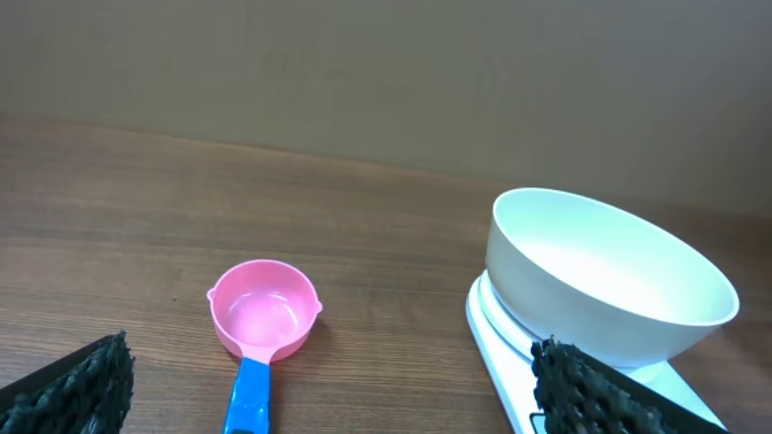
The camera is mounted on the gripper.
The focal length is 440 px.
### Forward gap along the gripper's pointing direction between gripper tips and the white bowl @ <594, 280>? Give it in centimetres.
24.7 cm

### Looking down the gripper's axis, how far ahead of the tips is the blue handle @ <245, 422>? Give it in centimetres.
9.2 cm

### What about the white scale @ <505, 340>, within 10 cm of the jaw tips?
no

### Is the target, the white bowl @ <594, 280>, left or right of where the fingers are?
right

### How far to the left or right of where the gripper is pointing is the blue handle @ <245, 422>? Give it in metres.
0.054 m to the left

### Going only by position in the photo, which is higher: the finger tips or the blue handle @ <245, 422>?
the finger tips

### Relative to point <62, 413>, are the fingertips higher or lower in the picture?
higher

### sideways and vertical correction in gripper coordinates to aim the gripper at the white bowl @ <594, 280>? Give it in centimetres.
22.2 cm to the right, then 15.4 cm down

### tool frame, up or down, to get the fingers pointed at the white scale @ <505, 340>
down

